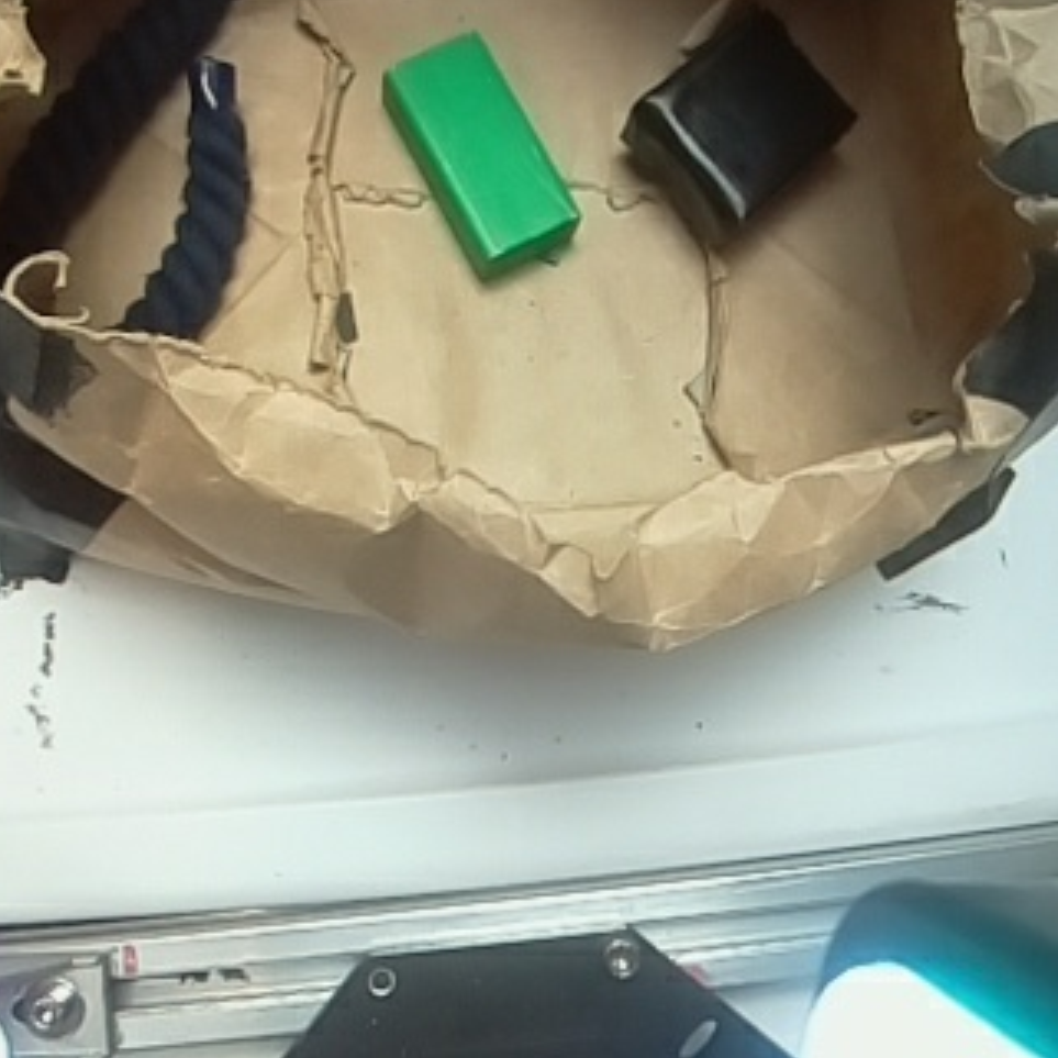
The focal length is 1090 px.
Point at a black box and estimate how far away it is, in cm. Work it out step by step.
Position in the image: (736, 117)
Endpoints: (662, 189), (805, 62)
Apparent size = sqrt((805 - 662)^2 + (189 - 62)^2) = 191 px
Physical size: about 4.9 cm
Distance = focal length * physical size / apparent size = 1090 * 4.9 / 191 = 28.0 cm
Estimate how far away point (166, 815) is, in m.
0.29
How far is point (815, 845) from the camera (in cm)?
28.3
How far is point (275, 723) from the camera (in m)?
0.29
